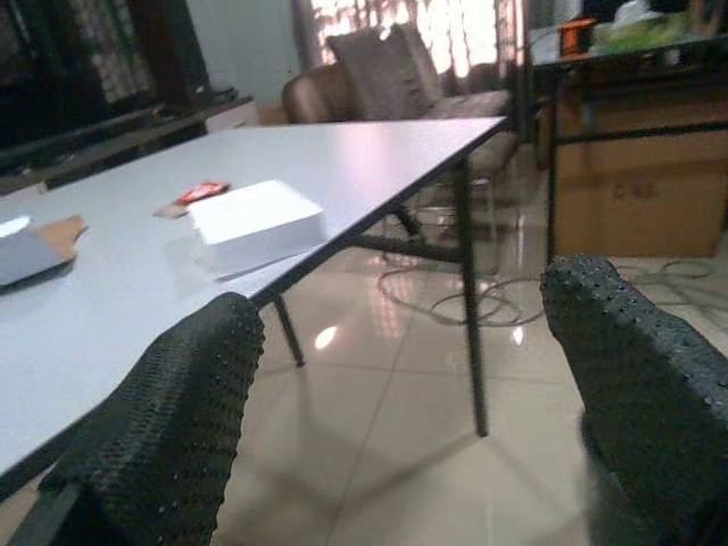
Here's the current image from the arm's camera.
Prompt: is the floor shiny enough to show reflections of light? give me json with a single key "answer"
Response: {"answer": "yes"}

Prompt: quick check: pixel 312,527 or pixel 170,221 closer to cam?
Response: Should be pixel 170,221.

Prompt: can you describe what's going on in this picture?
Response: it's an indoor room with a long white-topped table holding a white box, a small red packet and a few other bits. behind it there's a chair with cushions near a bright window, and a big brown carton under another table on the right. dark textured gripper parts stick into the view from the bottom.

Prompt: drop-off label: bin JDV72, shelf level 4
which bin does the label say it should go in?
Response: it should go in bin JDV72.

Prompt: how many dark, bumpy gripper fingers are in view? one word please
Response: two

